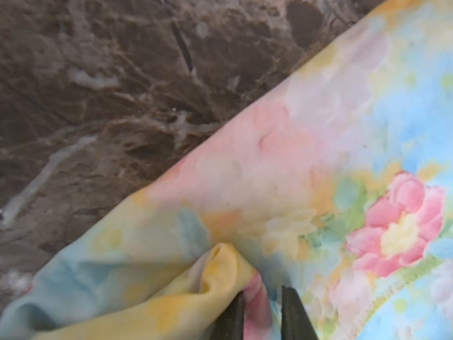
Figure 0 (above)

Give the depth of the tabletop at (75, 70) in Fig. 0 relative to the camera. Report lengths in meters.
about 0.088 m

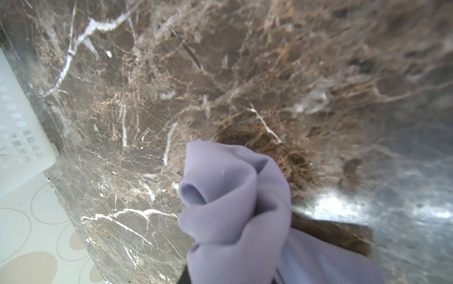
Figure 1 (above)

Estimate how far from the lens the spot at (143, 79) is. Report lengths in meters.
about 0.117 m

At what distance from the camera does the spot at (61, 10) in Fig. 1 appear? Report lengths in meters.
about 0.132 m

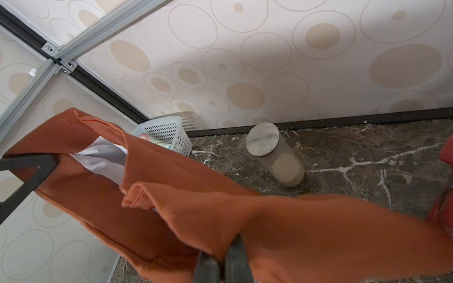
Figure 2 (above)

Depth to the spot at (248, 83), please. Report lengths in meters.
about 0.571 m

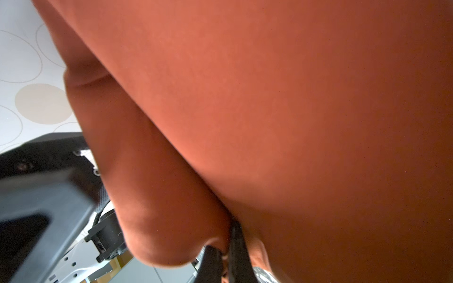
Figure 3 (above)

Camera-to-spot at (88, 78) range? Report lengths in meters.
about 0.064 m

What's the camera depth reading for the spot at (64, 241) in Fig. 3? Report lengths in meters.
about 0.062 m

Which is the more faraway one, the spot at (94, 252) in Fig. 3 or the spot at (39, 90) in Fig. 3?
the spot at (39, 90) in Fig. 3

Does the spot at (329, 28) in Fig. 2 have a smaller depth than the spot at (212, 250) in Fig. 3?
nope

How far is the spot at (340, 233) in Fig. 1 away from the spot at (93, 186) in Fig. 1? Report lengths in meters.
about 0.287 m

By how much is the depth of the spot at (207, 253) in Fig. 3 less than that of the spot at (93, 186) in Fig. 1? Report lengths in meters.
0.159 m

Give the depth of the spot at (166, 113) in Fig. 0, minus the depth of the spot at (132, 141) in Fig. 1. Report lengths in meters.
-0.056 m

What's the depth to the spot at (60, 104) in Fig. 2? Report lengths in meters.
about 0.679 m

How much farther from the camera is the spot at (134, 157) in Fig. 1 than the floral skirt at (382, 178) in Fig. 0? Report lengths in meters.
0.071 m

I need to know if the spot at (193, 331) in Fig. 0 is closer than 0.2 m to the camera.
yep

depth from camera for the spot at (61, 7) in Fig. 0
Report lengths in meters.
about 0.085 m

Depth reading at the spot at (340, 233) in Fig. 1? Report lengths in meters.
about 0.089 m

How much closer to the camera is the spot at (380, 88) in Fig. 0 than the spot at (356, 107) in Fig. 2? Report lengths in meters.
0.457 m

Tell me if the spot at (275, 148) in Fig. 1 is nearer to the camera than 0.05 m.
nope

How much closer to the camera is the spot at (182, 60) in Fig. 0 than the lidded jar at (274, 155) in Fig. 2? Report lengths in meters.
0.357 m

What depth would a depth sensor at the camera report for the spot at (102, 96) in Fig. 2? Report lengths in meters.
about 0.754 m

